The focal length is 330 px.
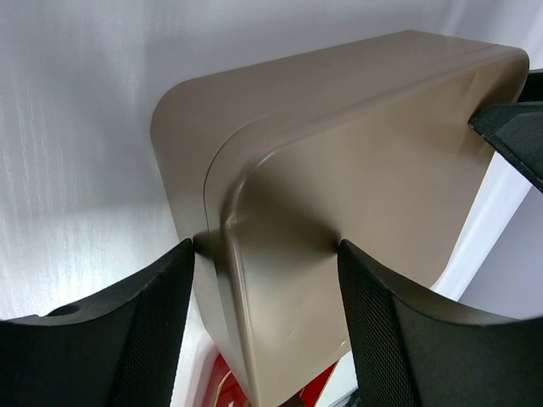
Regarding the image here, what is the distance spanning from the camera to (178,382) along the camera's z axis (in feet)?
0.793

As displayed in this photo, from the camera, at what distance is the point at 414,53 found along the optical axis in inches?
6.02

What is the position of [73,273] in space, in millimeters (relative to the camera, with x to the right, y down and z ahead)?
(-89, 31, 148)

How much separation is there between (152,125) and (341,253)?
9.5 centimetres

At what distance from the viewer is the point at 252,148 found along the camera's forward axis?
0.304 feet

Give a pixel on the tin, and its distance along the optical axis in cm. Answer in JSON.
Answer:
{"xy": [339, 161], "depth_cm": 11.3}

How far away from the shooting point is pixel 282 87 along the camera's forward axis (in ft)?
0.406

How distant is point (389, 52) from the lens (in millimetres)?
156

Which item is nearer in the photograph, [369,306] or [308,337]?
[369,306]

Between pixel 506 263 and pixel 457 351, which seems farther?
pixel 506 263

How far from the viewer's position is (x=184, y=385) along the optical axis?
248 millimetres

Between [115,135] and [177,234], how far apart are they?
0.061 meters

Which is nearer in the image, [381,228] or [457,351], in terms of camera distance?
[457,351]

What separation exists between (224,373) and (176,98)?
0.203m

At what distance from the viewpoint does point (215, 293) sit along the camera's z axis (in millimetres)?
142

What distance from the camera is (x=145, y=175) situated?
0.145 meters

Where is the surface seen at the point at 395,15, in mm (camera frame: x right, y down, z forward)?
(68, -105, 182)

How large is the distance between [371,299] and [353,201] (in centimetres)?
4.1

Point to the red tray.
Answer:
[222,386]
